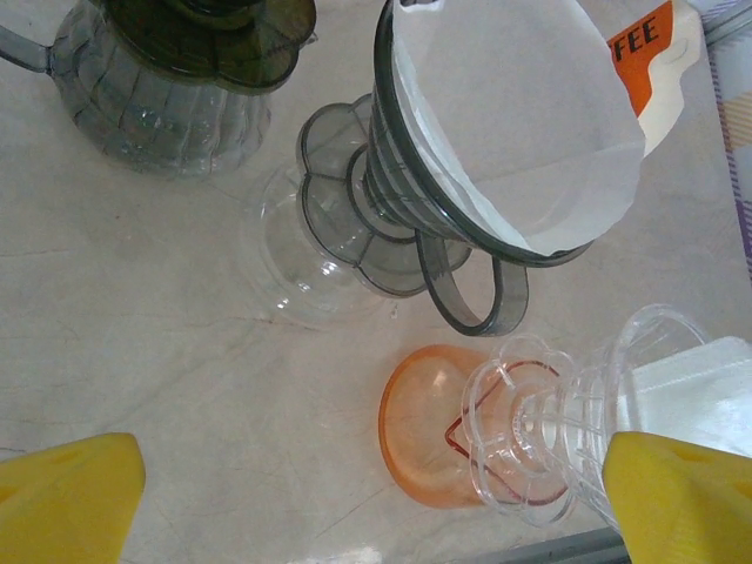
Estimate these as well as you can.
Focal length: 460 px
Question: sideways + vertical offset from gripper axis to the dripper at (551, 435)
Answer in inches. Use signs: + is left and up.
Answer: (-3.1, -2.9)

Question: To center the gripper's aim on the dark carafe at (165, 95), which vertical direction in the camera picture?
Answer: up

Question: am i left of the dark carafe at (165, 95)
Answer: no

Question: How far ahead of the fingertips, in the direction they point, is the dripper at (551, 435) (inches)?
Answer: 3.2

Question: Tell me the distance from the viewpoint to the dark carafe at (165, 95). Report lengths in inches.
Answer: 8.1

